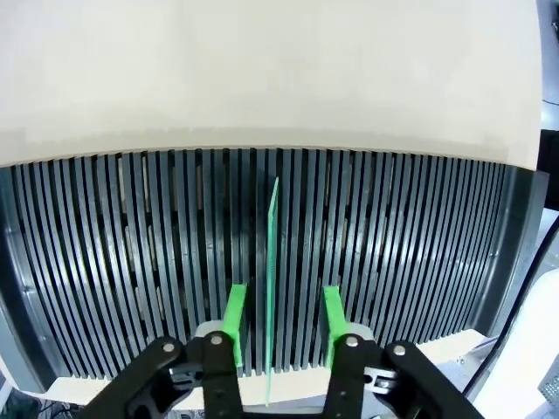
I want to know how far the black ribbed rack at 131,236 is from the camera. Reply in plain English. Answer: 178 mm.
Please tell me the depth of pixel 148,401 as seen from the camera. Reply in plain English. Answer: About 79 mm.
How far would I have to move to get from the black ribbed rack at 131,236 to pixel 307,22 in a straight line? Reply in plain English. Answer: About 180 mm.
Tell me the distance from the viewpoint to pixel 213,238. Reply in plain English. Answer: Estimated at 192 mm.
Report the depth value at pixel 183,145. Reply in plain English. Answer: That's 191 mm.
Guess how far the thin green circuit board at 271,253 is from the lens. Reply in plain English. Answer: Depth: 194 mm.
